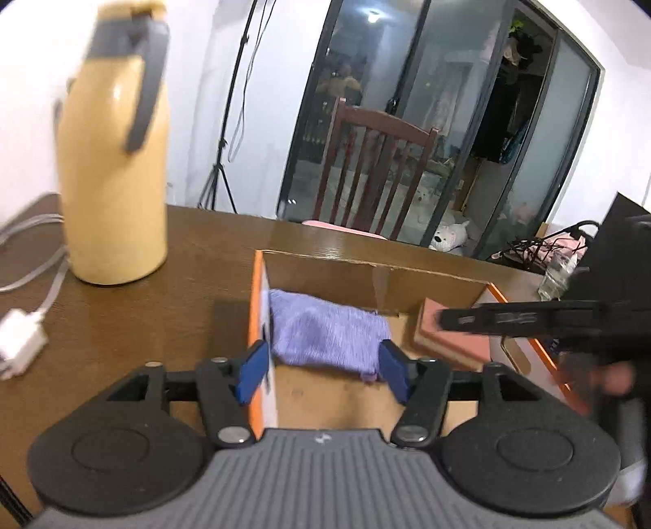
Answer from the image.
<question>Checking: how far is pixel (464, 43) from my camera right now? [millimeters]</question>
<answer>The depth is 1440 mm.</answer>
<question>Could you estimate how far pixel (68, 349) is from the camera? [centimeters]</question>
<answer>That's 20.8 cm.</answer>
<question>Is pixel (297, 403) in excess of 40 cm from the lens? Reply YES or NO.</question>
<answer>NO</answer>
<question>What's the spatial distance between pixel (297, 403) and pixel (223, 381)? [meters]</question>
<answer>That's roughly 0.184 m.</answer>
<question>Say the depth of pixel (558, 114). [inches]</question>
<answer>Estimated at 66.3 in.</answer>
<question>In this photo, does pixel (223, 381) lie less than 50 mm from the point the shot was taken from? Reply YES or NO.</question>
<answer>NO</answer>
